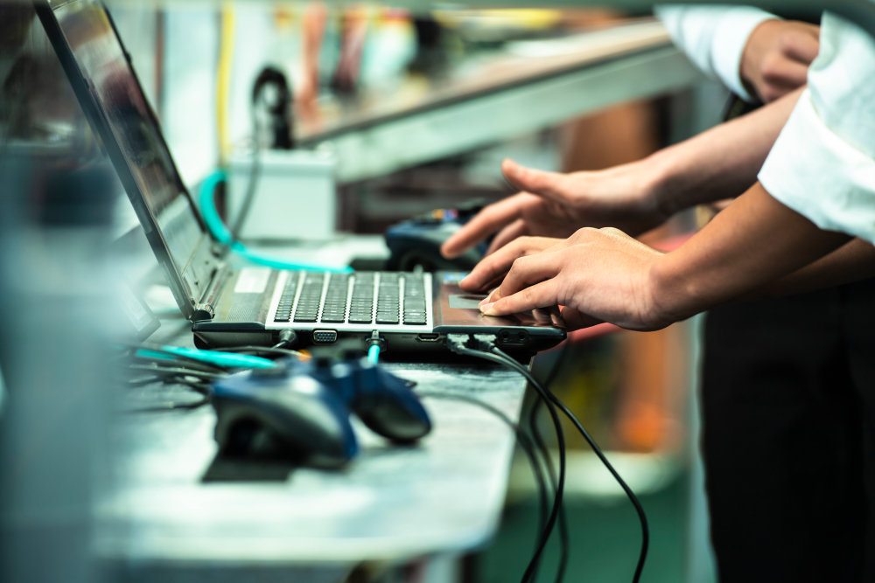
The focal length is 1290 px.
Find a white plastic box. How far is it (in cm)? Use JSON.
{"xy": [285, 195], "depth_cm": 146.5}
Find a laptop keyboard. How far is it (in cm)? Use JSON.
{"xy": [354, 299], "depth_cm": 101.5}
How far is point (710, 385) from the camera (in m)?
1.409
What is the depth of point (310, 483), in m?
0.779
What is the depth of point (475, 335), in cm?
95.3
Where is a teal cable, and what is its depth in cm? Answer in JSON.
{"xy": [241, 247], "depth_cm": 132.0}
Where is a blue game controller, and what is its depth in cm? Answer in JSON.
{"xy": [313, 410], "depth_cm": 78.3}
